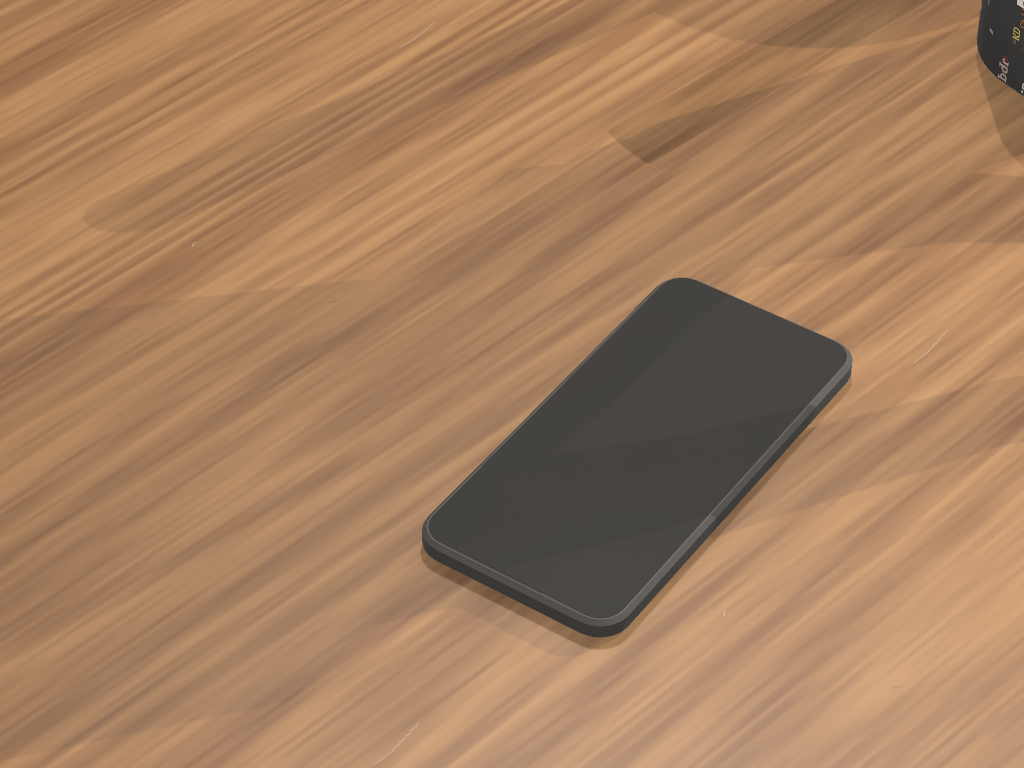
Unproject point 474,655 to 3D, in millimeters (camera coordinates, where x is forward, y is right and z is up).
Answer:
(964, -11, -83)

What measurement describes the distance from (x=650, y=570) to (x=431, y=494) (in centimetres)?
8.1

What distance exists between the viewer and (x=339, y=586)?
0.985 metres

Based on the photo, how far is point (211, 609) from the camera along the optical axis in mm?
977

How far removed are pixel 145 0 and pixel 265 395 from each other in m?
0.231

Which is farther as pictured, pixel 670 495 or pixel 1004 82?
pixel 1004 82

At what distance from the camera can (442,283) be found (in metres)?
1.091

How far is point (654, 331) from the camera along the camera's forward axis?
106.1 centimetres

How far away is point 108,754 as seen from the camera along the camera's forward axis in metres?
0.934

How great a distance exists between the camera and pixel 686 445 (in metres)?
1.020

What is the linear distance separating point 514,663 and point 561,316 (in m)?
0.161

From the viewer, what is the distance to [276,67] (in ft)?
3.879

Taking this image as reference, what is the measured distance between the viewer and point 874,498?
3.329ft

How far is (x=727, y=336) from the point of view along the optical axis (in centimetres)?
106.0

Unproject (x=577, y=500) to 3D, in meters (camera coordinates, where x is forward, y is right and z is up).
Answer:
(1.002, 0.021, -0.037)

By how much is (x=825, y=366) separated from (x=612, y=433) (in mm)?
79

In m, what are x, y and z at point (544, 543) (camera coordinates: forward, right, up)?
(0.987, 0.010, -0.050)

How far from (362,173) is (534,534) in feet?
0.658

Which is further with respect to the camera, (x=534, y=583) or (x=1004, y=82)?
(x=1004, y=82)

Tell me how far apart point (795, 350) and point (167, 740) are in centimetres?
25.8

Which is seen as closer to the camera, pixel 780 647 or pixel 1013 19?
pixel 780 647
